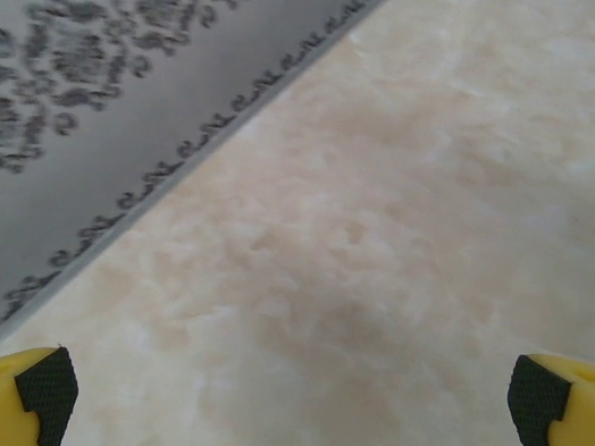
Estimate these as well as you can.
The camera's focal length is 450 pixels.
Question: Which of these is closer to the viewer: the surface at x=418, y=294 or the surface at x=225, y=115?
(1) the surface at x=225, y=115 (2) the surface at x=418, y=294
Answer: (2)

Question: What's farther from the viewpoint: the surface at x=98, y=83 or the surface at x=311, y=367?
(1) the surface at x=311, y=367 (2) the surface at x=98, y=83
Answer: (2)

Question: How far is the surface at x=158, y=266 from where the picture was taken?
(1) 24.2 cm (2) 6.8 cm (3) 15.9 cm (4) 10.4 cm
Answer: (1)

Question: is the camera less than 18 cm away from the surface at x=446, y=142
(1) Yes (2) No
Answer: (2)

